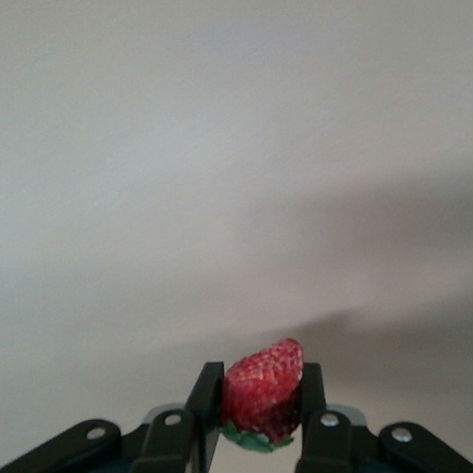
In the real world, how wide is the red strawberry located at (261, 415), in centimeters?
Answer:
approx. 2.5 cm
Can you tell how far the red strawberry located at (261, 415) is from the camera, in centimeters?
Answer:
approx. 12.9 cm
